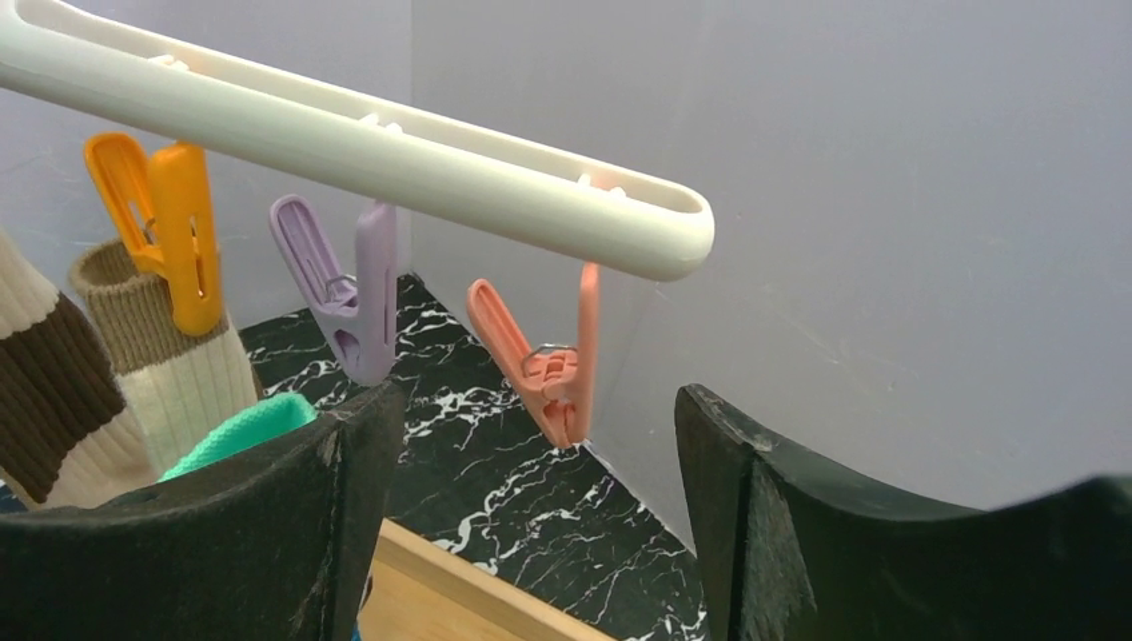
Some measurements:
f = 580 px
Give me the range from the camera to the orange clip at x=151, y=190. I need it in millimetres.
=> The orange clip at x=151, y=190 sits about 151 millimetres away.
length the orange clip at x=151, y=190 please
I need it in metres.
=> About 0.055 metres, I think.
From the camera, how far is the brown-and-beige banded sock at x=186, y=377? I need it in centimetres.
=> Depth: 18.1 centimetres.
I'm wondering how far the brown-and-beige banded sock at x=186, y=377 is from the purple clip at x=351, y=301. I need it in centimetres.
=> Straight line: 6.9 centimetres.
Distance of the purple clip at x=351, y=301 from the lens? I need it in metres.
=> I'd estimate 0.158 metres.
